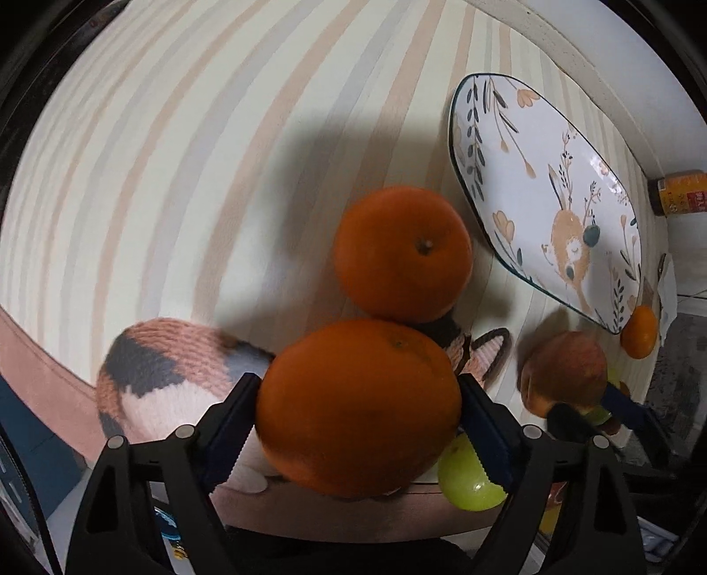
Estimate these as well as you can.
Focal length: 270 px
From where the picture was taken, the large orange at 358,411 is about 0.078 m away.
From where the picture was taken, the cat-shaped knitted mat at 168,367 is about 0.129 m away.
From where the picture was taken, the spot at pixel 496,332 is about 0.167 m away.
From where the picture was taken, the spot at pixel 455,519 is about 0.184 m away.
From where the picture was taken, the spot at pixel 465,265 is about 0.110 m away.
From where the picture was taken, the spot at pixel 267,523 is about 0.149 m away.
